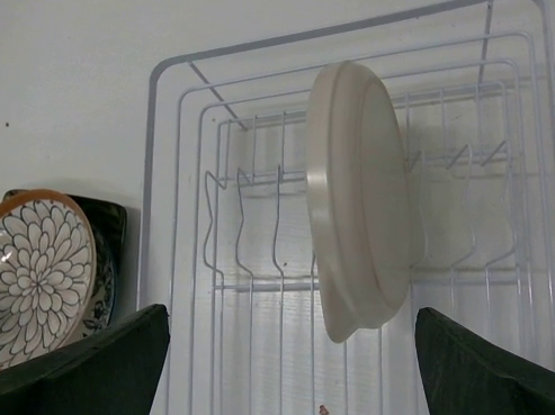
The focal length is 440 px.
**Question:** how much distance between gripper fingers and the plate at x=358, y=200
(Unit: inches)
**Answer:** 4.0

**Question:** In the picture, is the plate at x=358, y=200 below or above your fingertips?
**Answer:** above

